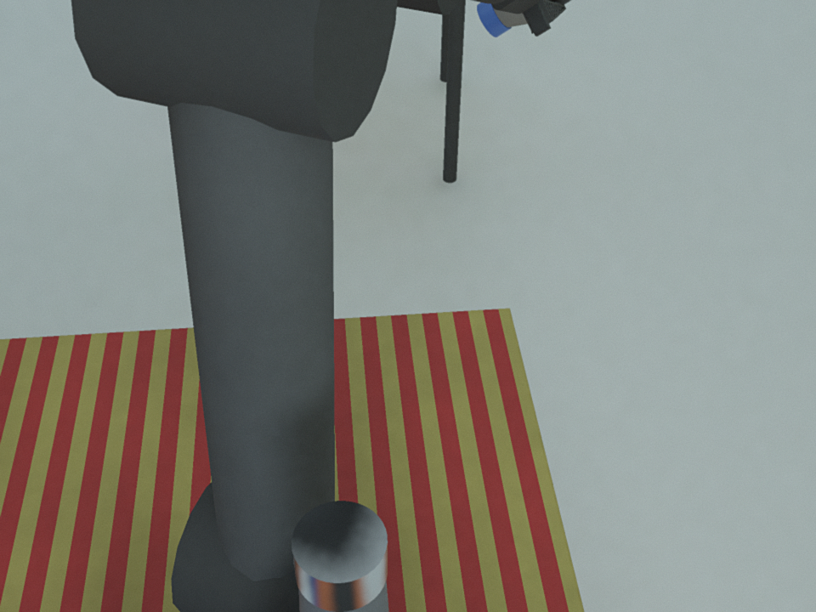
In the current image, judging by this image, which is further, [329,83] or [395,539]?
[395,539]

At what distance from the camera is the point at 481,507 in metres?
0.683

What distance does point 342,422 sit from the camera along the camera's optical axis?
2.415ft

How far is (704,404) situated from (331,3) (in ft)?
4.640

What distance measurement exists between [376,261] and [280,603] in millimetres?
1398

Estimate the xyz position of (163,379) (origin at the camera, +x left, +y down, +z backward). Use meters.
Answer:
(0.187, 0.056, -0.766)

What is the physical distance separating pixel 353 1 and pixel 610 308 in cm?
149.7

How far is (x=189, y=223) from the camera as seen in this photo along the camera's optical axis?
33.5cm

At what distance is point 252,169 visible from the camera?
31.0 centimetres

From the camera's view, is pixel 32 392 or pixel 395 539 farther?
pixel 32 392

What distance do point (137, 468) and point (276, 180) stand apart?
444 mm

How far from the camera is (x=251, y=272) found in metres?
0.335

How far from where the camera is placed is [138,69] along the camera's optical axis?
29.2 cm

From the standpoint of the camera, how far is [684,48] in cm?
238.9

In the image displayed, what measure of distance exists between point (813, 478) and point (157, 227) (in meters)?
1.213

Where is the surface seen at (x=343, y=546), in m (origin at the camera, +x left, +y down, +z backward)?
(0.020, 0.075, -0.311)

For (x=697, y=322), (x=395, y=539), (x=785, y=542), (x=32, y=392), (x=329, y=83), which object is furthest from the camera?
(x=697, y=322)

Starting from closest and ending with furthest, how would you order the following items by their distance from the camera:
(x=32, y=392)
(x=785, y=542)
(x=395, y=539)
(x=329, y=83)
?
(x=329, y=83) < (x=395, y=539) < (x=32, y=392) < (x=785, y=542)

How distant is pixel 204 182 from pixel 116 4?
61mm

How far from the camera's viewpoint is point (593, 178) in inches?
79.00

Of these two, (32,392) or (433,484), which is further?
(32,392)

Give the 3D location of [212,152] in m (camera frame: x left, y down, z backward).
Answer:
(0.060, -0.047, -0.308)

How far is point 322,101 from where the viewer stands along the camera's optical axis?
0.927 feet
